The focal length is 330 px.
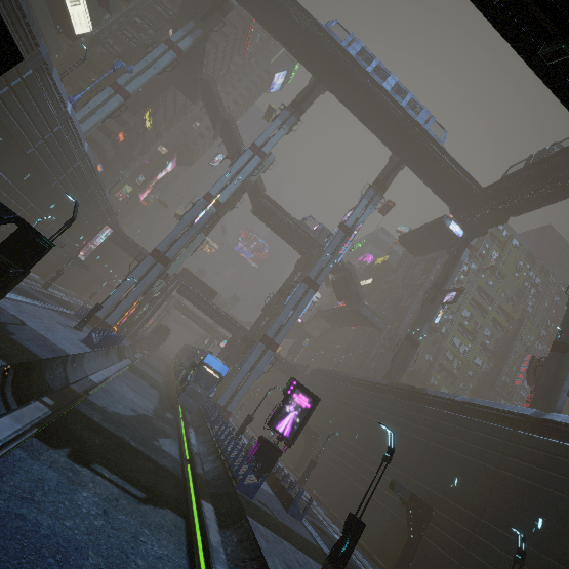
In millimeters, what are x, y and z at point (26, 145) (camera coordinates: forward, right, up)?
(25150, -20150, 10837)

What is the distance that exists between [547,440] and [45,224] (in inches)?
1848

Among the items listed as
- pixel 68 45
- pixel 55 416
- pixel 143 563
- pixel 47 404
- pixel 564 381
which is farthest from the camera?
pixel 68 45

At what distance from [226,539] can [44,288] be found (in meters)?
33.0

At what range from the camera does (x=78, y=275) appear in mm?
53014

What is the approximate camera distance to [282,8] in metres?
39.4

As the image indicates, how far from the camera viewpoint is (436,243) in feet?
183

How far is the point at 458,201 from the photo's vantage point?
46.7m

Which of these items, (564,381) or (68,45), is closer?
(564,381)

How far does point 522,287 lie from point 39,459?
8155 cm

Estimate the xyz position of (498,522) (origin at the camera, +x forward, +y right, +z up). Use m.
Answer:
(19.32, 12.48, -13.90)

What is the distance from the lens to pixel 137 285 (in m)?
34.0

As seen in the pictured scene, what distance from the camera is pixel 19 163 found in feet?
85.9

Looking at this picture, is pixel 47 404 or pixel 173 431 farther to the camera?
pixel 173 431

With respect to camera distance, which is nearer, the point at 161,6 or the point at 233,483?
the point at 233,483

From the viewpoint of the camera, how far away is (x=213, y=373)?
29.6m

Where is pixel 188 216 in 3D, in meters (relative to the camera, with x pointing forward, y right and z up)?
(36.87, -10.92, 7.60)

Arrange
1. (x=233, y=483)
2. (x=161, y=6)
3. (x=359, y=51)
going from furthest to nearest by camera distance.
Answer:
(x=161, y=6) → (x=359, y=51) → (x=233, y=483)

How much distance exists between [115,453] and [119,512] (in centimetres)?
379

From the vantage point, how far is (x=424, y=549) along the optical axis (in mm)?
21302

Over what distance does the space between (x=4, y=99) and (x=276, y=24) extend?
1324 inches

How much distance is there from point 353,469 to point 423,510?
984 cm

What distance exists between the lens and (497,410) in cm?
2445
